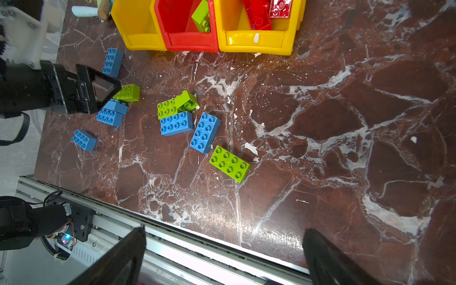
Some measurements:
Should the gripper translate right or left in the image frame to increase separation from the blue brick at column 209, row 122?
right
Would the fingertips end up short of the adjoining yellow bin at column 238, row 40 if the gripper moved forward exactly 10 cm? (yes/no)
Yes.
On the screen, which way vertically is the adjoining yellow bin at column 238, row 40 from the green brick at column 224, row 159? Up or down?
up
